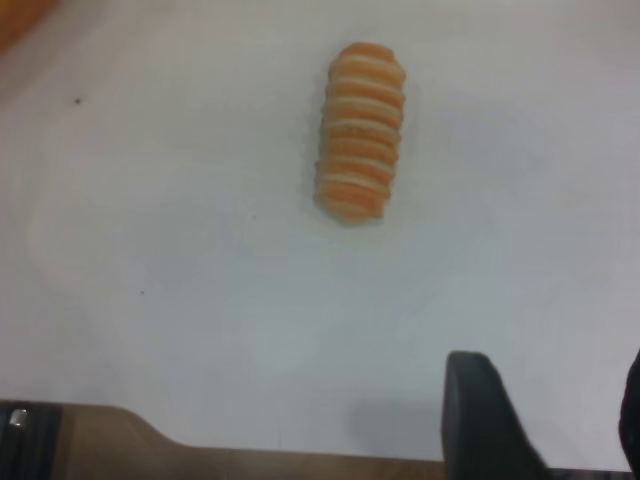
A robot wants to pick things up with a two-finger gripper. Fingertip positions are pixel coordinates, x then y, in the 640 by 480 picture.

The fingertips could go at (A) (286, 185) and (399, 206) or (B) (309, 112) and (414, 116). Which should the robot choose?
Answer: B

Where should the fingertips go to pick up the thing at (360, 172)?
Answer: [[307, 129], [410, 145]]

